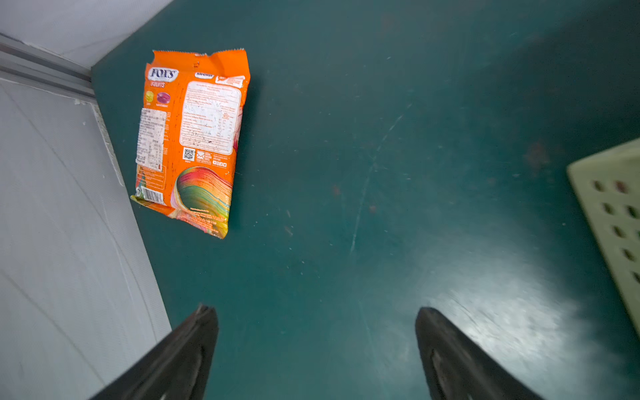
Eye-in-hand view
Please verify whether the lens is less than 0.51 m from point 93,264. yes
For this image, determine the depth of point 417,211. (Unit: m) 0.19 m
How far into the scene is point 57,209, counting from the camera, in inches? 10 in
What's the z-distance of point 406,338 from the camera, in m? 0.20 m
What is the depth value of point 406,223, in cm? 20 cm
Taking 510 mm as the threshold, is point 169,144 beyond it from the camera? no
